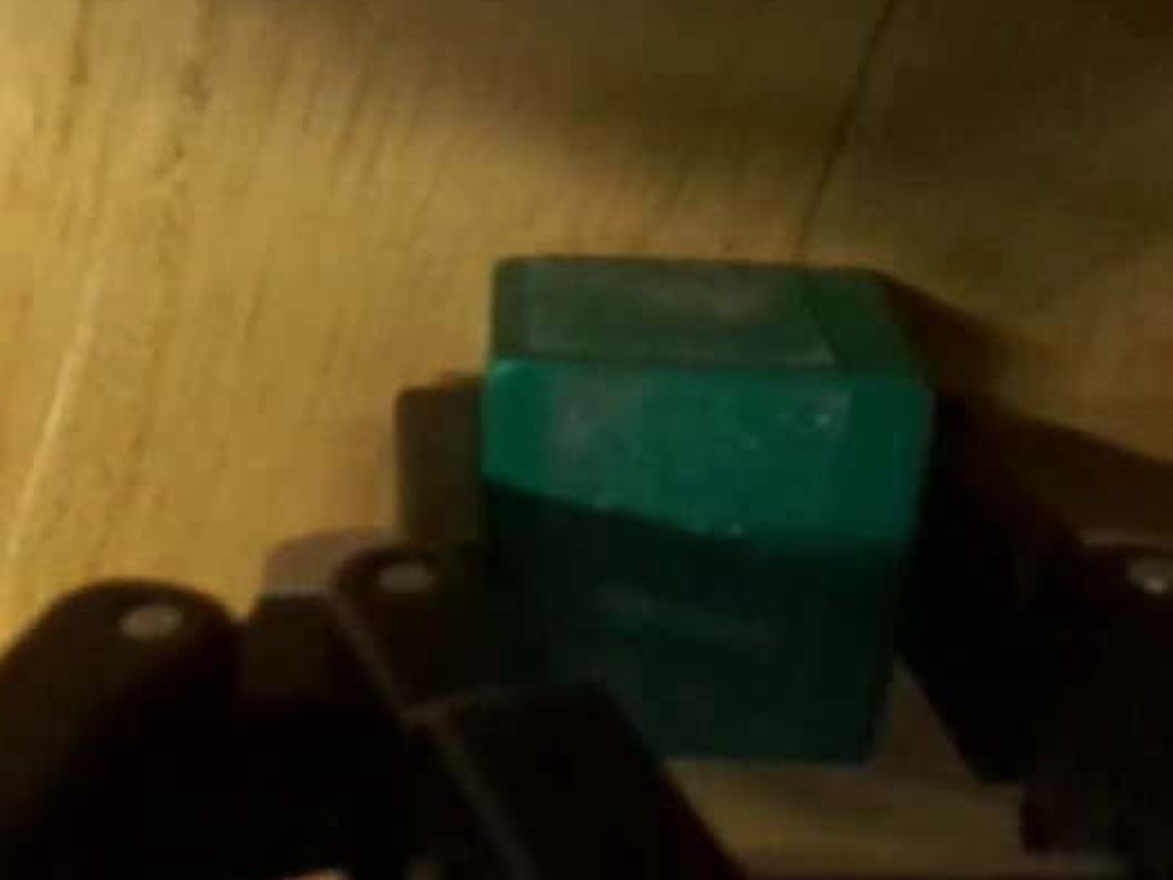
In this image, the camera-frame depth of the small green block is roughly 6 in.
